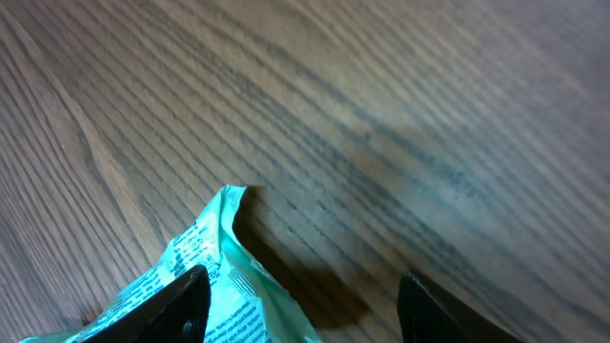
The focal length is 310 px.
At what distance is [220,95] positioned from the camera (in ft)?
0.488

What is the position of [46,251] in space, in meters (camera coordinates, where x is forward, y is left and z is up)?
(0.162, 0.136, -0.043)

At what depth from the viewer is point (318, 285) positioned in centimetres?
13.2

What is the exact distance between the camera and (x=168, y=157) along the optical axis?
0.152m

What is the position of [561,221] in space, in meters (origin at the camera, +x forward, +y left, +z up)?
(0.116, -0.098, -0.019)

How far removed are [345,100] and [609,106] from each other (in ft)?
0.325

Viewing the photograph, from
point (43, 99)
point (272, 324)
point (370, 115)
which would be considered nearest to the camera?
point (272, 324)

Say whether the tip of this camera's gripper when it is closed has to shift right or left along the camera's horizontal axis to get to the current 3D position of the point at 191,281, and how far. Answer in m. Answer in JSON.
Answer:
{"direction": "left", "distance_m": 0.029}

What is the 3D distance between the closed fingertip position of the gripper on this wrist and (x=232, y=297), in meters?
0.035

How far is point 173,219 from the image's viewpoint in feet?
0.488

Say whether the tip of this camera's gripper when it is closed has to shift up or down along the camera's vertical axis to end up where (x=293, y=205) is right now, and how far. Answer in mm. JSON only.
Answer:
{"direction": "up", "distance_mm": 19}

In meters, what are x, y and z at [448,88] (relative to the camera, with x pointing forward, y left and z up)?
(0.128, -0.061, 0.034)

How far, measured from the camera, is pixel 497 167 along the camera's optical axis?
12.2cm

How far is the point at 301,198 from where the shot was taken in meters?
0.137

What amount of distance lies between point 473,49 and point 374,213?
8.0 centimetres

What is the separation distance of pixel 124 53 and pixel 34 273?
0.414 ft

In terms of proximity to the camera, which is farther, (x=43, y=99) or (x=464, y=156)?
(x=43, y=99)

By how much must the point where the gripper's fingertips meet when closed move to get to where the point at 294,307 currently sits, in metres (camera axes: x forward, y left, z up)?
(0.027, 0.003, -0.019)

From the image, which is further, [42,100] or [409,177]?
[42,100]

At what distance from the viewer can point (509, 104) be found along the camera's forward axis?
123 mm

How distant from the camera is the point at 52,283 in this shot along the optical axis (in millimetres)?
160

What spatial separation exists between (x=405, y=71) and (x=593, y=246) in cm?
9.6

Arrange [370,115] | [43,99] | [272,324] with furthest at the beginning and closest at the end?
[43,99] > [370,115] > [272,324]

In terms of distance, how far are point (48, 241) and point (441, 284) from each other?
0.640 ft

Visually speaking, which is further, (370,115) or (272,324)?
(370,115)

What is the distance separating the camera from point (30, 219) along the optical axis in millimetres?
166
